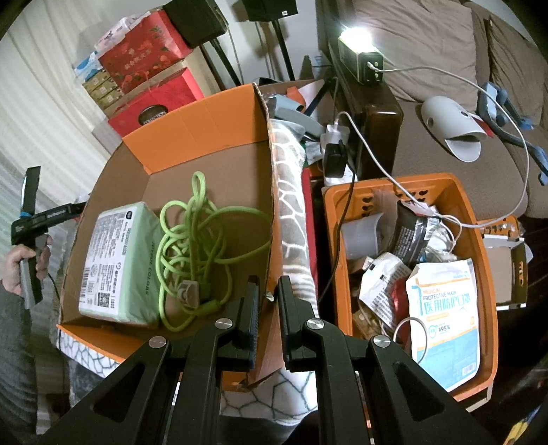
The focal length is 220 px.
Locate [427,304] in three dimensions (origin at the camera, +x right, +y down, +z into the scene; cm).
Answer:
(18.2, 9.5, 19.4)

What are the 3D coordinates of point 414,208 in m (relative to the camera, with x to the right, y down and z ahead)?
(0.186, -0.020, 0.244)

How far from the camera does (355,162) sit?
1.467ft

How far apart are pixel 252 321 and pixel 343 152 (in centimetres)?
39.8

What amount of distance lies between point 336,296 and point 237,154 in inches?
9.43

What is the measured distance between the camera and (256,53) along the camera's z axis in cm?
81.4

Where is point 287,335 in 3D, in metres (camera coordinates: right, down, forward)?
(0.005, 0.044, 0.076)

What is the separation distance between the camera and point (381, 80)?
13.78 inches

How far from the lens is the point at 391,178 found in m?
0.292

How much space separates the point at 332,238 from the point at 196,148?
24.7 centimetres

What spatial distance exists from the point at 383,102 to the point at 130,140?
1.494 feet

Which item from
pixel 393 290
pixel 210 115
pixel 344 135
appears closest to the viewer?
pixel 393 290

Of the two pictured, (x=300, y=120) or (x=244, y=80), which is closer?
(x=300, y=120)

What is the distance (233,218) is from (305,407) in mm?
216

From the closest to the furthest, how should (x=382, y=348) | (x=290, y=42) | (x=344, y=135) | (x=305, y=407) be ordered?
1. (x=382, y=348)
2. (x=305, y=407)
3. (x=344, y=135)
4. (x=290, y=42)

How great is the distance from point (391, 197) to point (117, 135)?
0.938m

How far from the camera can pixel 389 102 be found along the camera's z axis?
0.328 metres

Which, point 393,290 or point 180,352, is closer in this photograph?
point 180,352

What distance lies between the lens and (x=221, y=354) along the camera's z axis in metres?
0.067

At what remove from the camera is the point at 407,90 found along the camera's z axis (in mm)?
520

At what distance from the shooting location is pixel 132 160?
305 millimetres

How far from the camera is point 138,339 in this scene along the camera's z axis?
0.595 feet
